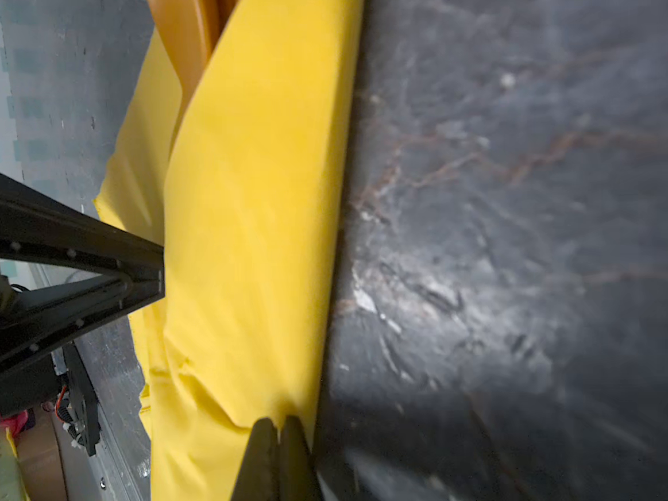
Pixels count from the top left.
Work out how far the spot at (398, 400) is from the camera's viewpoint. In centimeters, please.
about 7.7 centimeters

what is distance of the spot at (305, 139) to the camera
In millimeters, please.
about 69 millimeters

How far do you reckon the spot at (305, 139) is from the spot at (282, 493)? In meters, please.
about 0.061 meters

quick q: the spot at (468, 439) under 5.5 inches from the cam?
yep

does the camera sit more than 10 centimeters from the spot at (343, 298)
nope

